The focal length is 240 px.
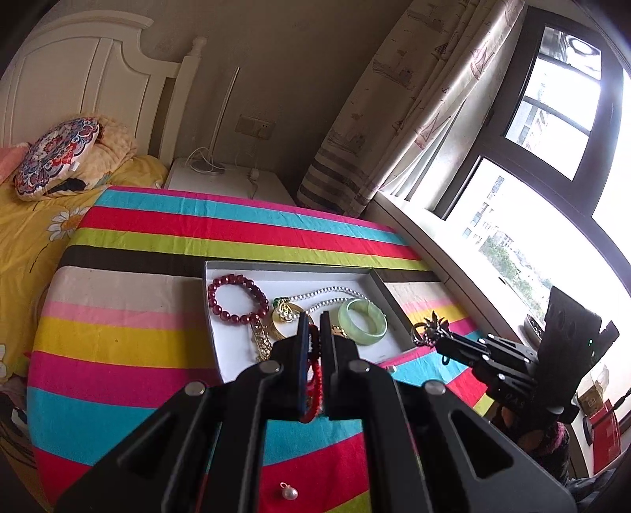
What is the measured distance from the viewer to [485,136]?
80.2 centimetres

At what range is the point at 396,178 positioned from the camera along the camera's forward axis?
0.834 metres

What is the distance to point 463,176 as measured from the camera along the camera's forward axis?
0.926 meters

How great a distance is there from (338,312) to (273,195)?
0.735 meters

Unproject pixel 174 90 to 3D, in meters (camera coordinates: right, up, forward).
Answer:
(-0.568, 0.686, 0.682)

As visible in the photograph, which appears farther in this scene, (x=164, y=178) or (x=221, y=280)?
(x=164, y=178)

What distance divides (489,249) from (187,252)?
3.712 feet

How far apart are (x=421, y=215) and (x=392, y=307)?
620 millimetres

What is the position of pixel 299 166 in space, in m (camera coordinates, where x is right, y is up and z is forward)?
(-0.081, 0.495, 1.218)

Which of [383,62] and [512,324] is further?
[383,62]

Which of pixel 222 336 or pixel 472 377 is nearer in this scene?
pixel 222 336

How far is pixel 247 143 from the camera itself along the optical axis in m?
1.028

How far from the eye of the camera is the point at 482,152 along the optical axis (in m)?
0.832

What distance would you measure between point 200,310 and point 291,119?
1.056m

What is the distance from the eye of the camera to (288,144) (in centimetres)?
111.2

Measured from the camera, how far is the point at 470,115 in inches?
29.36

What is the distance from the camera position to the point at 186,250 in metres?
0.330

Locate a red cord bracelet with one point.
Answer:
(314, 379)
